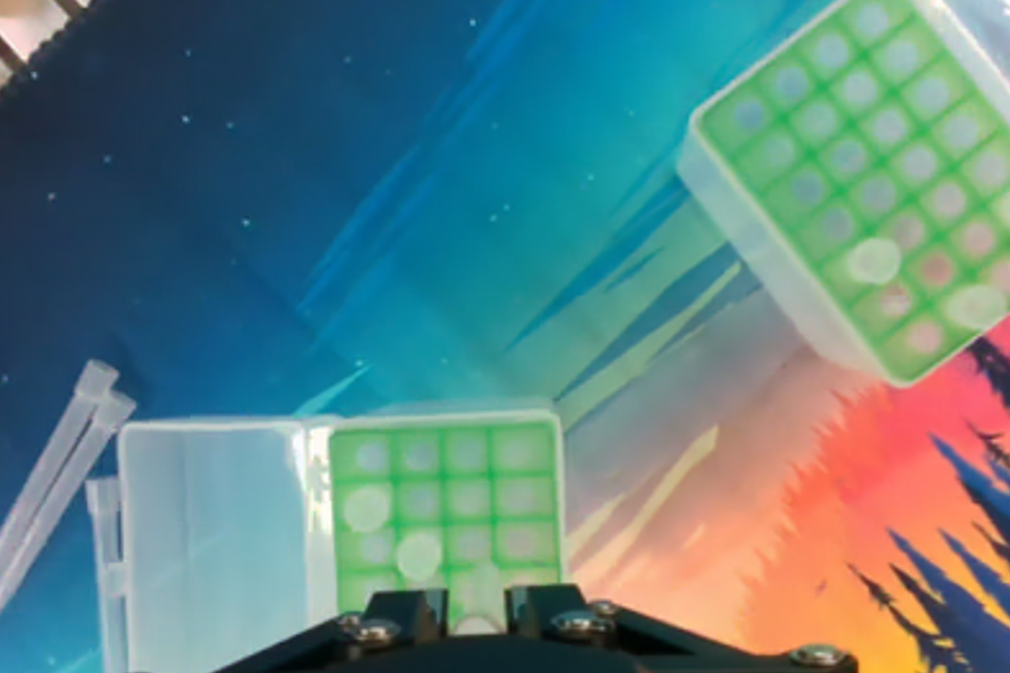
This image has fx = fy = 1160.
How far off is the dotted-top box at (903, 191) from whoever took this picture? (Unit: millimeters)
Around 415 millimeters.
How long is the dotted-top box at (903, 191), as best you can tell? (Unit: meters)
0.120 meters, roughly.
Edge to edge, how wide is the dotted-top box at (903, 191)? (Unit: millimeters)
85 millimeters or so.
